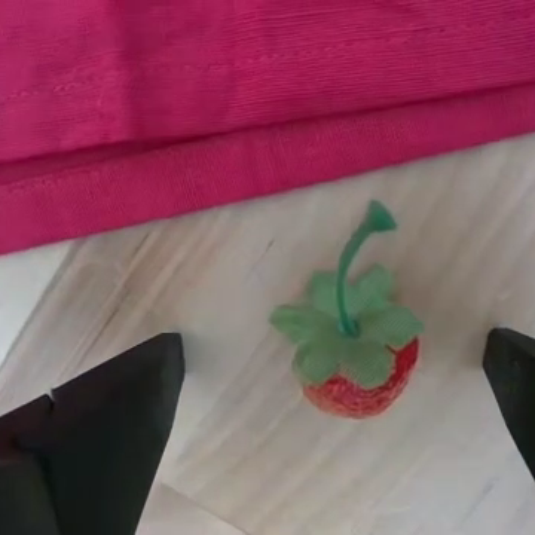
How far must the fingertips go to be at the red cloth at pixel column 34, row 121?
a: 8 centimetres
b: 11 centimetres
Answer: a: 8 centimetres
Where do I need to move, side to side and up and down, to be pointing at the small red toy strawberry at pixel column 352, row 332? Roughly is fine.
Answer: 0 centimetres to the right, 1 centimetre up
